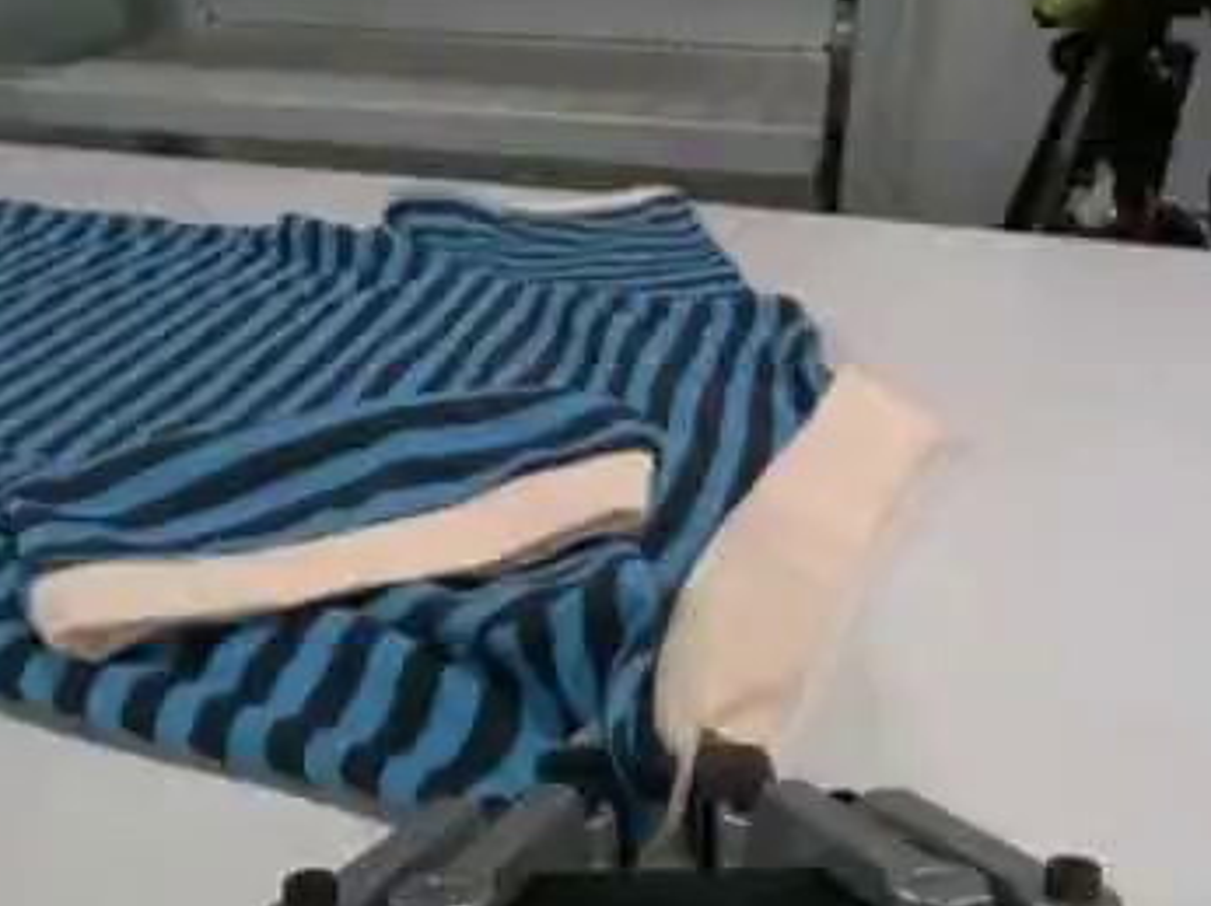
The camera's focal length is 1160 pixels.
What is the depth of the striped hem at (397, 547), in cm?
28.7
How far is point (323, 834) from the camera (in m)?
0.223
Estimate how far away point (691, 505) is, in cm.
32.8
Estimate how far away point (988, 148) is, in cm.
137.1
